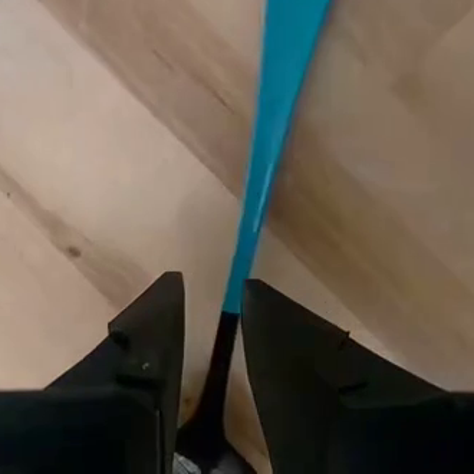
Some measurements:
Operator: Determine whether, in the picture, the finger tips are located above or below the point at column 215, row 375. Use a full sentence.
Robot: In the picture, the finger tips are above the point at column 215, row 375.
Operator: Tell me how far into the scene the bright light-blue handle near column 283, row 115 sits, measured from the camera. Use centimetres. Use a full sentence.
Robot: Relative to the camera, the bright light-blue handle near column 283, row 115 sits at a depth of 11.8 centimeters.
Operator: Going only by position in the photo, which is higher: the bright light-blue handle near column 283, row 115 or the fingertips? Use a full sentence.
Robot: In the photo, the bright light-blue handle near column 283, row 115 appears higher than the fingertips.
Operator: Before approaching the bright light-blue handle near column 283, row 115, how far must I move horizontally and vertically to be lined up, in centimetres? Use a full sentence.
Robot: The lateral and vertical move bringing the gripper in line with the bright light-blue handle near column 283, row 115 is 1.6 centimeters right and 4.0 centimeters up.
